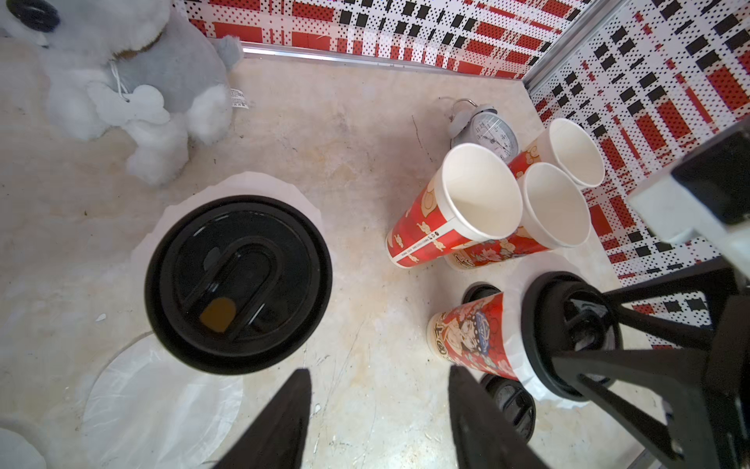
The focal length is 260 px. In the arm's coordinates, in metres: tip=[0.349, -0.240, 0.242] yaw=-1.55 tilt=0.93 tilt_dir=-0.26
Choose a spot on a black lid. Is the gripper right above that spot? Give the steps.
Black lid: pixel (240, 277)
Where the gripper would land: (307, 363)
Offset right in the picture ≈ -0.057 m
Offset up in the picture ≈ 0.041 m
Picture right, in the arm's axes = (cos(yaw), sin(yaw)) = (cos(-1.55), sin(-1.55)) = (0.021, -1.000)
Picture up, in the arm's axes = (-sin(yaw), cos(yaw)) = (1.000, 0.021)
Move = offset right × picture right + offset up × picture up = -0.057 × (0.021, -1.000) + 0.041 × (1.000, 0.021) = (0.040, 0.058) m
New position = tip + move = (0.349, -0.240) + (0.040, 0.058) = (0.389, -0.182) m
Distance to move = √(0.040² + 0.058²) = 0.070 m
Lined up (within 0.02 m)? 0.070 ≥ 0.02, so no
